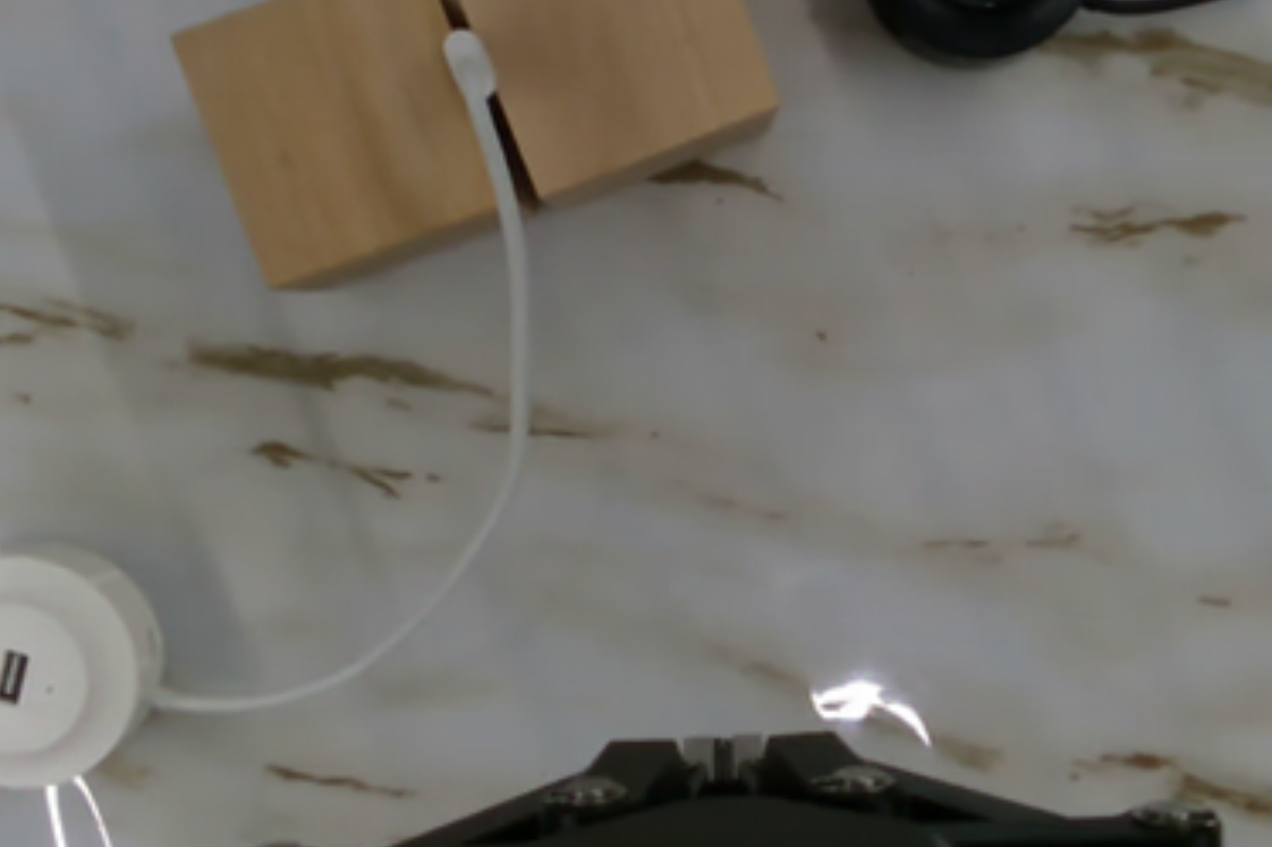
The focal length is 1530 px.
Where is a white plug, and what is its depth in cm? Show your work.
Location: (35, 630)
Endpoints: (6, 554), (62, 779)
Span in the image = √((62 - 6)² + (779 - 554)²) = 232 px
Real span ≈ 5.8 cm
Depth = focal length × real span / span in the image = 1530 × 5.8 / 232 = 38.2 cm
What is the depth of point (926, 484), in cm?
41.4
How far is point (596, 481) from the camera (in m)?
0.41
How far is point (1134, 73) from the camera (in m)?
0.41
